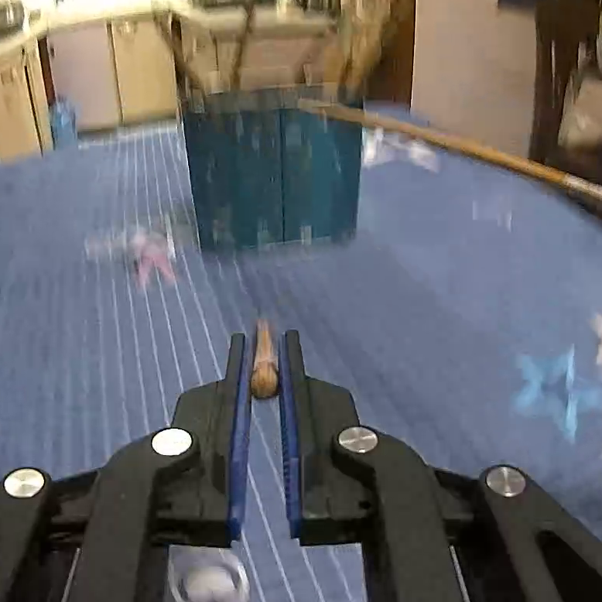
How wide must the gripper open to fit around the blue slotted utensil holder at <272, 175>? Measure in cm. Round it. ~15 cm.
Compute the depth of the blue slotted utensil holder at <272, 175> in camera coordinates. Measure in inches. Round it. ~15 in.
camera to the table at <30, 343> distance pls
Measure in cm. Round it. ~32 cm.
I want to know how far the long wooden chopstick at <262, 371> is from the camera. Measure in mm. ~112 mm.
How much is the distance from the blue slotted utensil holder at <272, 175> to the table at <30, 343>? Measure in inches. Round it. ~9 in.
